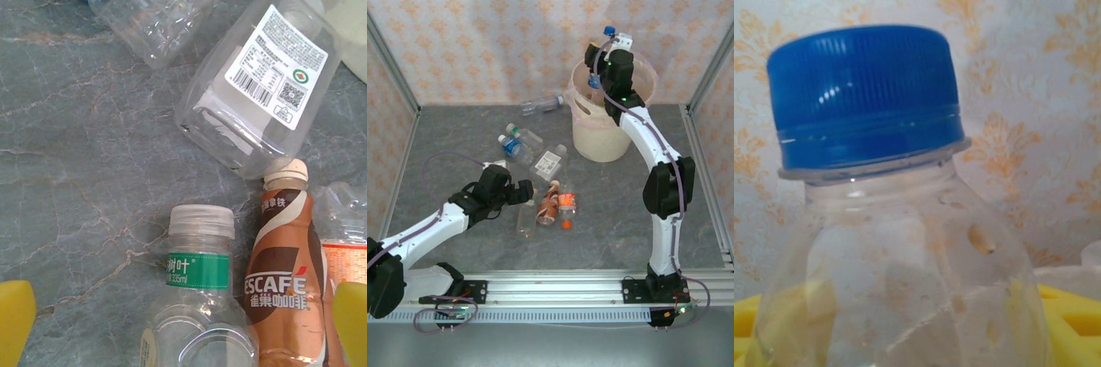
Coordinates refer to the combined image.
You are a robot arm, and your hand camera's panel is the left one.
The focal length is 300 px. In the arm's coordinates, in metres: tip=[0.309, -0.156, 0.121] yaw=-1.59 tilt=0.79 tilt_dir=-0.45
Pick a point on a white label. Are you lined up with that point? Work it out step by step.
White label: pixel (259, 84)
Spot straight below the gripper: (118, 278)
Error right in the picture: about 0.081 m
Error up in the picture: about 0.126 m
Picture right, in the arm's axes = (cos(yaw), sin(yaw)) = (cos(-1.59), sin(-1.59)) = (-0.019, -1.000)
Picture up, in the arm's axes = (-sin(yaw), cos(yaw)) = (1.000, -0.019)
Move = error right * picture right + error up * picture up = 0.081 * (-0.019, -1.000) + 0.126 * (1.000, -0.019) = (0.124, -0.083) m
New position = tip + move = (0.309, -0.156) + (0.124, -0.083) = (0.433, -0.239) m
Length of the move = sqrt(0.124^2 + (-0.083)^2) = 0.149 m
Lined up (within 0.02 m)? 0.149 >= 0.02, so no
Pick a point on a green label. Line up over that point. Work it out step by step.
Green label: pixel (198, 272)
Spot straight below the gripper: (118, 278)
Error right in the picture: about 0.035 m
Error up in the picture: about 0.005 m
Picture right, in the arm's axes = (cos(yaw), sin(yaw)) = (cos(-1.59), sin(-1.59)) = (-0.019, -1.000)
Picture up, in the arm's axes = (-sin(yaw), cos(yaw)) = (1.000, -0.019)
Move = error right * picture right + error up * picture up = 0.035 * (-0.019, -1.000) + 0.005 * (1.000, -0.019) = (0.004, -0.035) m
New position = tip + move = (0.309, -0.156) + (0.004, -0.035) = (0.313, -0.191) m
Length of the move = sqrt(0.004^2 + (-0.035)^2) = 0.035 m
Lined up before the move (within 0.02 m)? 0.035 >= 0.02, so no
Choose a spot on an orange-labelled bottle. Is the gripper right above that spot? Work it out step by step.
Orange-labelled bottle: pixel (363, 245)
Spot straight below the gripper: (118, 278)
Error right in the picture: about 0.157 m
Error up in the picture: about 0.019 m
Picture right, in the arm's axes = (cos(yaw), sin(yaw)) = (cos(-1.59), sin(-1.59)) = (-0.019, -1.000)
Picture up, in the arm's axes = (-sin(yaw), cos(yaw)) = (1.000, -0.019)
Move = error right * picture right + error up * picture up = 0.157 * (-0.019, -1.000) + 0.019 * (1.000, -0.019) = (0.016, -0.157) m
New position = tip + move = (0.309, -0.156) + (0.016, -0.157) = (0.325, -0.313) m
Length of the move = sqrt(0.016^2 + (-0.157)^2) = 0.158 m
Lined up (within 0.02 m)? 0.158 >= 0.02, so no
